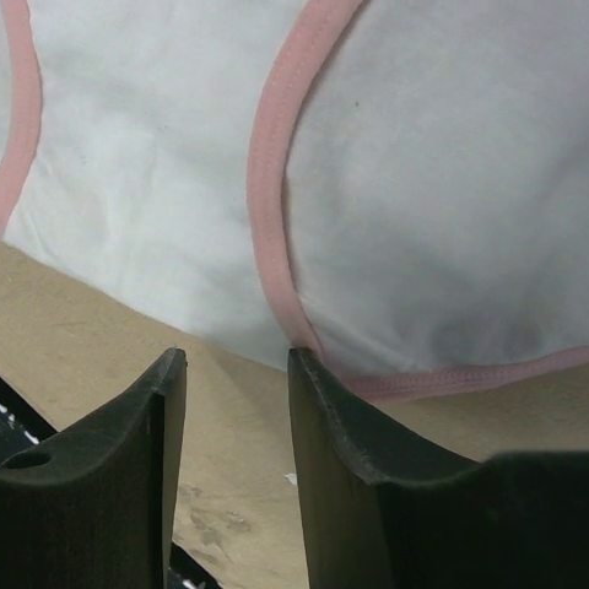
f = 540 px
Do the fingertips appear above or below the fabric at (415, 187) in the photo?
below
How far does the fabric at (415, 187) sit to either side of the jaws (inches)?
right 1.5
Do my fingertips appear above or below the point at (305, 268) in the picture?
below
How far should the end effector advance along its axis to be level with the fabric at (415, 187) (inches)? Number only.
0.3
